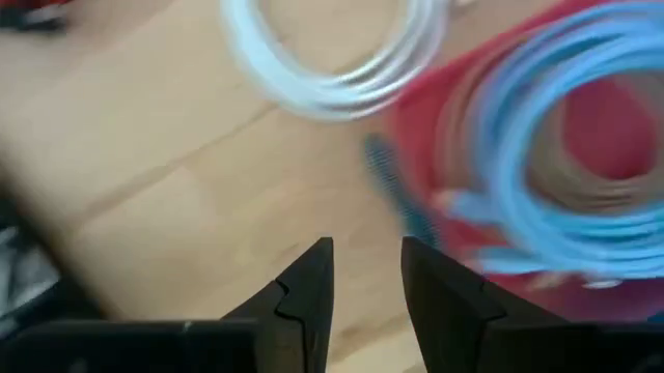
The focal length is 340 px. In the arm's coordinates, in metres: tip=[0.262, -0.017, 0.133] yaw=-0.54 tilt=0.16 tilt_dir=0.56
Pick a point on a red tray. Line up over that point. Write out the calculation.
Red tray: pixel (603, 107)
Spot straight below the gripper: (335, 176)
Offset right in the picture ≈ 0.193 m
Offset up in the picture ≈ 0.050 m
Picture right, in the arm's axes = (cos(yaw), sin(yaw)) = (cos(-0.54), sin(-0.54)) = (0.858, -0.514)
Picture up, in the arm's axes = (-sin(yaw), cos(yaw)) = (0.514, 0.858)
Move = offset right × picture right + offset up × picture up = 0.193 × (0.858, -0.514) + 0.050 × (0.514, 0.858) = (0.191, -0.056) m
New position = tip + move = (0.262, -0.017) + (0.191, -0.056) = (0.453, -0.073) m
Length of the move = √(0.191² + (-0.056)²) = 0.199 m
Lined up already (within 0.02 m)? 0.199 ≥ 0.02, so no
